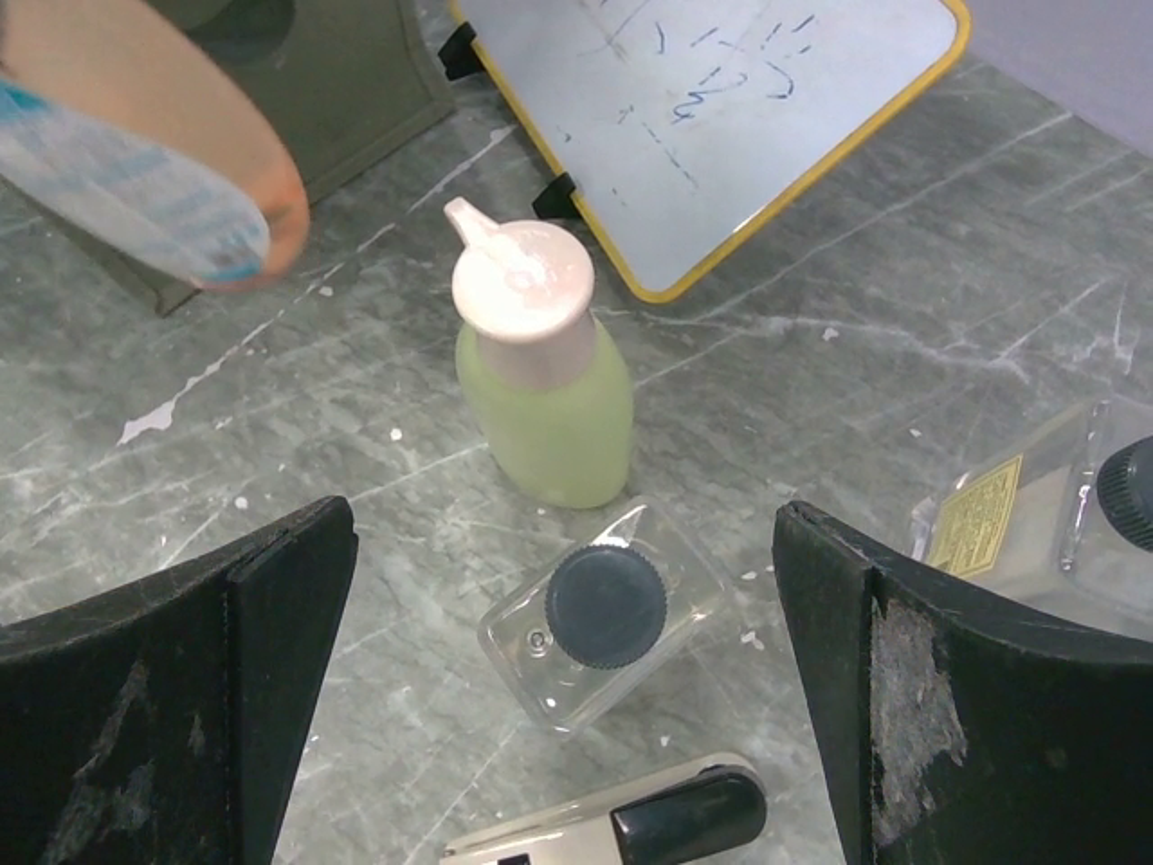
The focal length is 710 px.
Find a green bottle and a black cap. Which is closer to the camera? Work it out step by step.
Green bottle: at (546, 386), depth ≈ 26.6 cm
Black cap: at (606, 604), depth ≈ 20.1 cm
Comparison: 20.1 < 26.6
Closer to the camera: black cap
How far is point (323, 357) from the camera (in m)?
0.43
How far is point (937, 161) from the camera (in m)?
0.47
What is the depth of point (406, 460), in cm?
40.9
